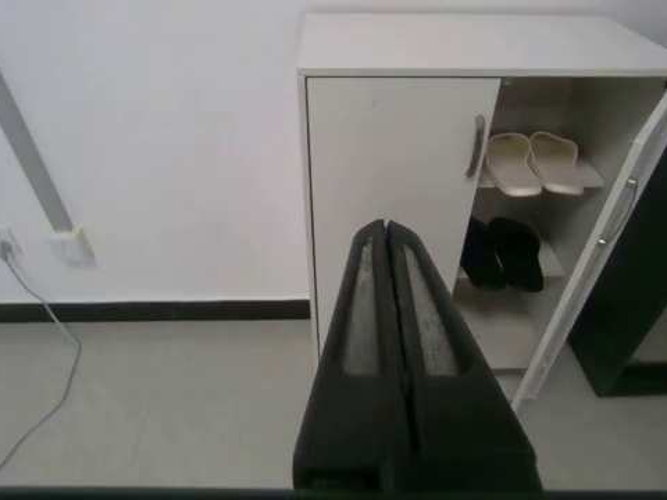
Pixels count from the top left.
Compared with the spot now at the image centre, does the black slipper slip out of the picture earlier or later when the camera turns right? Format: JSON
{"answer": "later"}
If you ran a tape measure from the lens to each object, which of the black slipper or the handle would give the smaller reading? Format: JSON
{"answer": "the handle"}
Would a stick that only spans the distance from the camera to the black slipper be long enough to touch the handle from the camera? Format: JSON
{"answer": "yes"}
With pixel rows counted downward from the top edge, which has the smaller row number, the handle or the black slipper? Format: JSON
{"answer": "the handle"}
